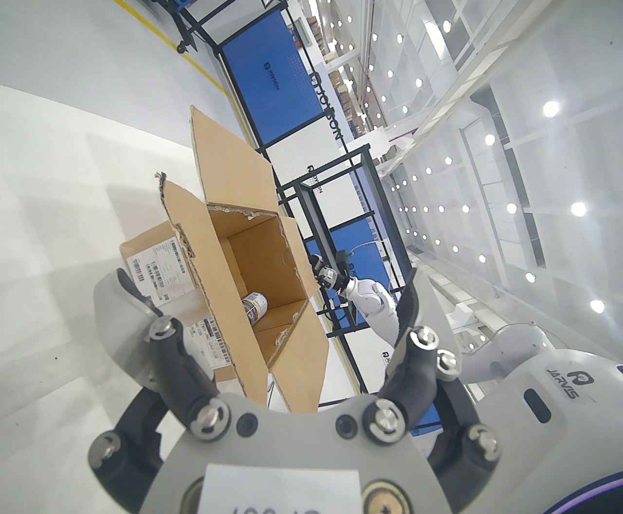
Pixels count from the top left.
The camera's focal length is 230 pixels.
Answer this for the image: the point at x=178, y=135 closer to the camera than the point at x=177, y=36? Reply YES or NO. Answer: YES
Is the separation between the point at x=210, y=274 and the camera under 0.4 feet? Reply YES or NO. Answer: NO
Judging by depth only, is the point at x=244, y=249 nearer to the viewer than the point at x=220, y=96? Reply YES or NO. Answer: YES
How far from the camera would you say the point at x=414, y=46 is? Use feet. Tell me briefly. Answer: Approximately 13.2 feet.
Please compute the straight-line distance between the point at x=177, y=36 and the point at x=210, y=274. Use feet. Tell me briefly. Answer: About 10.7 feet, straight-line.
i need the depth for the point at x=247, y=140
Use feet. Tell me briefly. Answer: The depth is 10.1 feet.
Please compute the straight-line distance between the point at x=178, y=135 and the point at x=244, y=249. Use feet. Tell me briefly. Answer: About 5.4 feet, straight-line.
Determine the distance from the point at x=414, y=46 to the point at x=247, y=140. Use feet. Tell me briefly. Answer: ~12.5 feet
